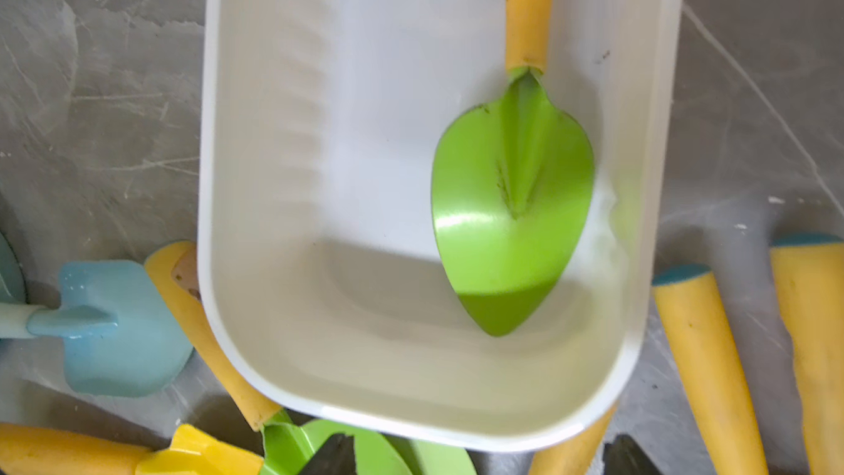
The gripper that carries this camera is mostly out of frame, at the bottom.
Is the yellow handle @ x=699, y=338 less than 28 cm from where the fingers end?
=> Yes
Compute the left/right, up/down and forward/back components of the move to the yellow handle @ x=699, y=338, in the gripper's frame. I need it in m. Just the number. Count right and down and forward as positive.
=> 0.091, 0.029, 0.071
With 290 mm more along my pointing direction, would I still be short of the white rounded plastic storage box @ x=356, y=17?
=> No
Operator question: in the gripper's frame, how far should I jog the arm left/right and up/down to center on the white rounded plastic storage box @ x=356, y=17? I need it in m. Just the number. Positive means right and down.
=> -0.060, -0.076
